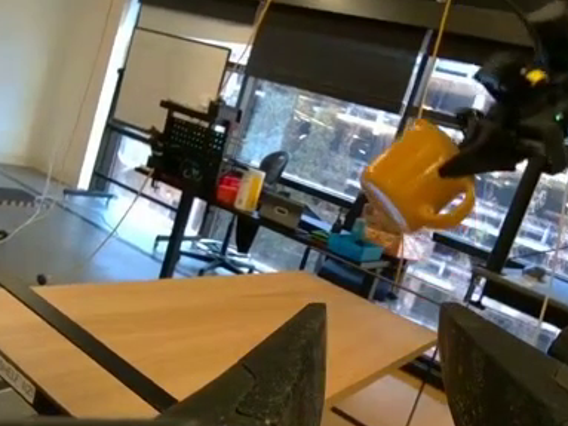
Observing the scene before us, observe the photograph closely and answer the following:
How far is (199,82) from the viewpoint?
12.714 feet

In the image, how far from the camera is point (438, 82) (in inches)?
124.38

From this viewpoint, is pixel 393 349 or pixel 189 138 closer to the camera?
pixel 393 349

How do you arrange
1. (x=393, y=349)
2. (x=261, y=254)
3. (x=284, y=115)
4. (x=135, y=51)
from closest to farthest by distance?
(x=393, y=349) → (x=261, y=254) → (x=284, y=115) → (x=135, y=51)

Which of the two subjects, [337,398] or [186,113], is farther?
[186,113]

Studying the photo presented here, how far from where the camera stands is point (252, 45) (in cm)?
374.2

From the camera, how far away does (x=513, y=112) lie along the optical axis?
512 mm

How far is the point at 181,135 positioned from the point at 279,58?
142.5 cm

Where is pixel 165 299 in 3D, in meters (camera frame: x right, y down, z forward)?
(-0.094, 0.069, 0.394)

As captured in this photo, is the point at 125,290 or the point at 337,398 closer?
the point at 337,398

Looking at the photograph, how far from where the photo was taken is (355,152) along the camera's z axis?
11.219 ft

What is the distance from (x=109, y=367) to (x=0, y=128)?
14.391ft

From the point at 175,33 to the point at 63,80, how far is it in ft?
3.33

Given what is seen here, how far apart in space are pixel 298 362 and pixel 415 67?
11.071 ft

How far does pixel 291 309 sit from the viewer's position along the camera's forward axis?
0.46 m

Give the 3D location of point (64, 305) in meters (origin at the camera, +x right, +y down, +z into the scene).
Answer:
(-0.145, 0.062, 0.333)

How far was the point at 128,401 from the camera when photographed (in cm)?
24.6

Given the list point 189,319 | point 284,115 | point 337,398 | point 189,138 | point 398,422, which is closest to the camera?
point 337,398

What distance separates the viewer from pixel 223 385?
6.6 centimetres

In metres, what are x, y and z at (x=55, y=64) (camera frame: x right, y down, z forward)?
(-1.824, -1.191, 4.134)

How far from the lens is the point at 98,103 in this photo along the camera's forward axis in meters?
4.22

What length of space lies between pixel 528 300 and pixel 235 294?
3.378ft

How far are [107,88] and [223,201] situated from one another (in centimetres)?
238.8
